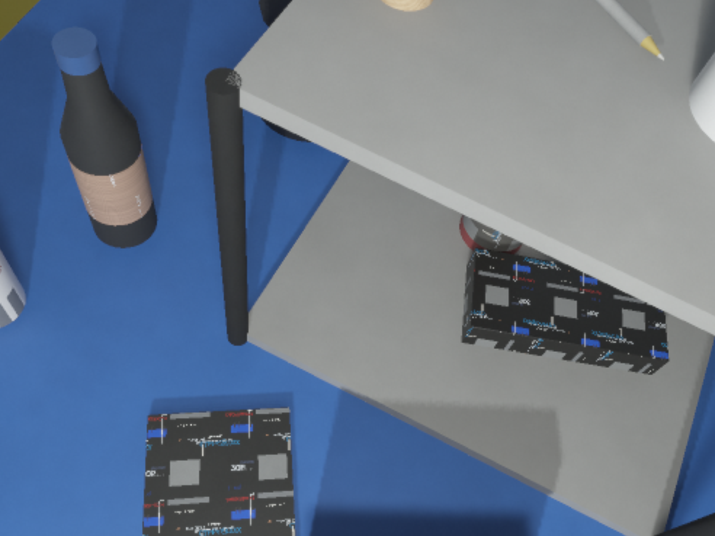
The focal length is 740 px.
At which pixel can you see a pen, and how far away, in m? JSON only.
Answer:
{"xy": [606, 0], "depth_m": 0.458}

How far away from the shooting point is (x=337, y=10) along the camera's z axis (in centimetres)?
43.5

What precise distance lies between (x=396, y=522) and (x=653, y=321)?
30.3 cm

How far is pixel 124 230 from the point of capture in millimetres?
688

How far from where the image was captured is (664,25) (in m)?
0.465

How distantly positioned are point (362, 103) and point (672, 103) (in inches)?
7.30

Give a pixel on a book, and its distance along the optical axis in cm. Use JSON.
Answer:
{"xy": [218, 525], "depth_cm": 58.9}

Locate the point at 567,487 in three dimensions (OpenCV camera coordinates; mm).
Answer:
(183, 191, 633)

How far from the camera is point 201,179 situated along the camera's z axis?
0.763 metres

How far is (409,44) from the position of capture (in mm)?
428

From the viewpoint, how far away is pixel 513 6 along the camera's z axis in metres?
0.456

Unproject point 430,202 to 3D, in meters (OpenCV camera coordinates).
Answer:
(0.077, -0.068, 0.766)

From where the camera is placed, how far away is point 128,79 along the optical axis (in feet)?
2.680

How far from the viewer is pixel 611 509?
0.627 m
